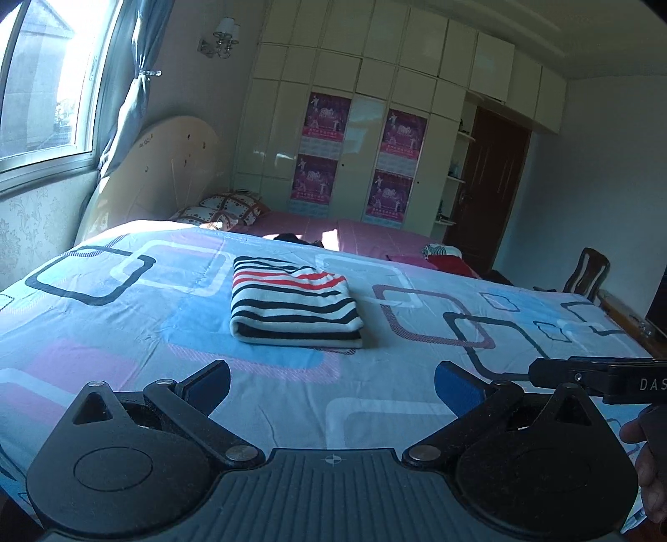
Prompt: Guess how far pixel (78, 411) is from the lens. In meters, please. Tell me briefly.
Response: Around 0.07 m.

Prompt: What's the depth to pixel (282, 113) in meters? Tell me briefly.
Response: Estimated at 2.64 m.

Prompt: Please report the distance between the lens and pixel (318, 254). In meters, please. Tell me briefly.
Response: Pixel (318, 254) sits about 0.94 m away.

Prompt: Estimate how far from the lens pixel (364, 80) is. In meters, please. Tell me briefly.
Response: It's roughly 2.50 m from the lens.

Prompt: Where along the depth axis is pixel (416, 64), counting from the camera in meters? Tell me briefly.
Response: 2.41 m, roughly.

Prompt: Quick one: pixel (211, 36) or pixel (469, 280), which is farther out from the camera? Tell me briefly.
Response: The more distant is pixel (211, 36).

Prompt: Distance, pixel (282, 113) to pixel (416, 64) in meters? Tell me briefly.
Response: 1.41 m

